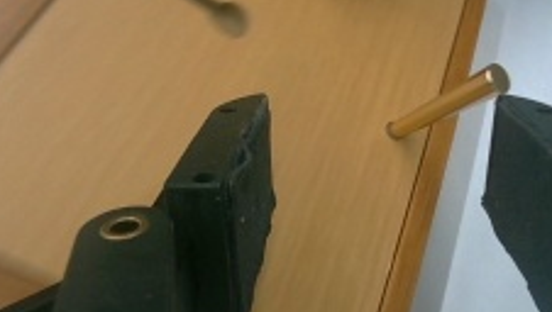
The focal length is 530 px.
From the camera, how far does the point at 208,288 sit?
0.080m

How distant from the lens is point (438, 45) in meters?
0.191

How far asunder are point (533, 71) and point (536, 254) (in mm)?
131

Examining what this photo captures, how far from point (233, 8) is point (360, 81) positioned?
44 millimetres

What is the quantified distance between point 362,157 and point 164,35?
0.062 m

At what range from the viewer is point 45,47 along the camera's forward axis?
11.8 cm

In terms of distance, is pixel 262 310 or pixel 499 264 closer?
pixel 262 310

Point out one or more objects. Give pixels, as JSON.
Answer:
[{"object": "brass peg", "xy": [445, 101]}]

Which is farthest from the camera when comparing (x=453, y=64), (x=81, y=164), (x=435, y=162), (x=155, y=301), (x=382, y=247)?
(x=453, y=64)

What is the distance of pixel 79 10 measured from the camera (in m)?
0.125

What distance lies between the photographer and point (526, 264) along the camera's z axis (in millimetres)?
87

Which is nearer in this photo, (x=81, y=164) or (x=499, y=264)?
(x=81, y=164)

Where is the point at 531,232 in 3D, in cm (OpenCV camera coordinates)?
(4.3, 1.3, 8.4)

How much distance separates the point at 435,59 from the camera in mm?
186

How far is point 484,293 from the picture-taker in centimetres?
14.9

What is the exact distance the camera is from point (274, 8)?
0.158m

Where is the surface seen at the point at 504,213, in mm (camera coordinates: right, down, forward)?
(42, 11, 94)

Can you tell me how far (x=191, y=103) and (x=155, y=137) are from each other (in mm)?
14
